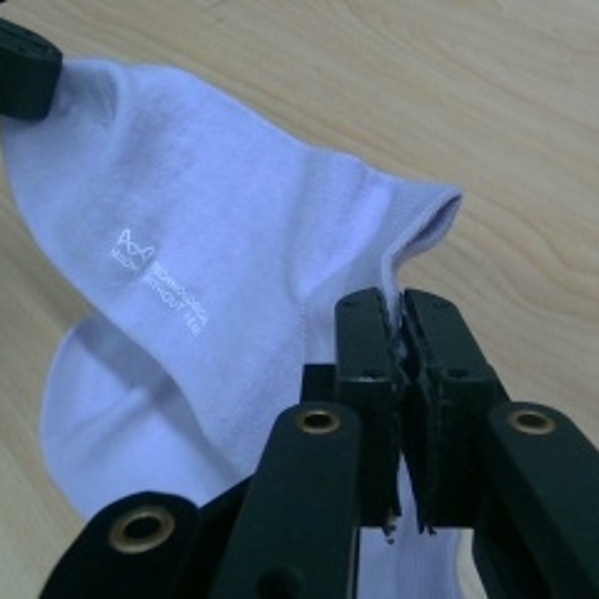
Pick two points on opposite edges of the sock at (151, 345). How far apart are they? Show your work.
Physical span ≈ 14.4 cm
Endpoints: (81, 509), (252, 113)
Span in the image = √((252 - 81)² + (509 - 113)²) = 431 px
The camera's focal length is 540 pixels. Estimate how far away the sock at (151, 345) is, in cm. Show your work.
Distance = focal length × physical span / span in the image = 540 × 14.4 / 431 = 18.0 cm
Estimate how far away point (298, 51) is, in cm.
33.5
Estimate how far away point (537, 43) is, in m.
0.319
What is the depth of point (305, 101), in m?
0.305
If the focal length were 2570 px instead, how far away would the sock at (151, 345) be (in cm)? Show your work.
Distance = focal length × physical span / span in the image = 2570 × 14.4 / 431 = 85.9 cm
